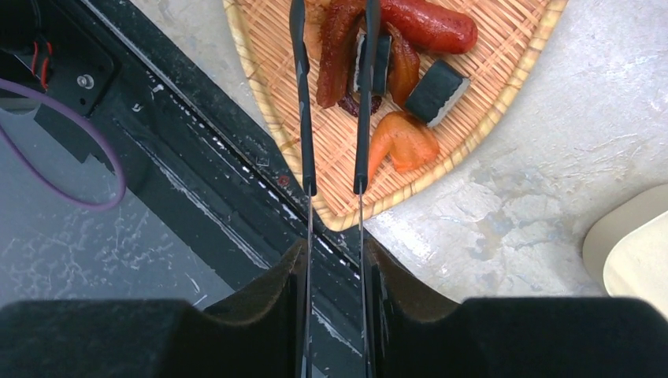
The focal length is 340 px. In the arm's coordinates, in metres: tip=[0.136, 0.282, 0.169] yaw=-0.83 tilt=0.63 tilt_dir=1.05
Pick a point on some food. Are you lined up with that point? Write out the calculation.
Food: at (441, 87)
Where the gripper would land if it went straight down: (372, 192)
Gap right in the image ≈ 0.047 m
Gap up in the image ≈ 0.078 m
Image right, in the arm's axes = (cos(yaw), sin(yaw)) = (cos(-0.83), sin(-0.83)) = (0.675, -0.738)
Image up, in the arm's axes = (-sin(yaw), cos(yaw)) = (0.738, 0.675)
Move = gap right × image right + gap up × image up = 0.047 × (0.675, -0.738) + 0.078 × (0.738, 0.675) = (0.089, 0.018) m
New position = tip + move = (0.136, 0.282) + (0.089, 0.018) = (0.225, 0.300) m
Length of the move = √(0.089² + 0.018²) = 0.091 m
Lined up (within 0.02 m)? 0.091 ≥ 0.02, so no
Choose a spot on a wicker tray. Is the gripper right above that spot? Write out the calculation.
Wicker tray: at (516, 23)
Where the gripper would land if it went straight down: (372, 192)
Gap right in the image ≈ 0.094 m
Gap up in the image ≈ 0.120 m
Image right, in the arm's axes = (cos(yaw), sin(yaw)) = (cos(-0.83), sin(-0.83)) = (0.675, -0.738)
Image up, in the arm's axes = (-sin(yaw), cos(yaw)) = (0.738, 0.675)
Move = gap right × image right + gap up × image up = 0.094 × (0.675, -0.738) + 0.120 × (0.738, 0.675) = (0.152, 0.012) m
New position = tip + move = (0.136, 0.282) + (0.152, 0.012) = (0.288, 0.294) m
Length of the move = √(0.152² + 0.012²) = 0.152 m
Lined up (within 0.02 m)? 0.152 ≥ 0.02, so no
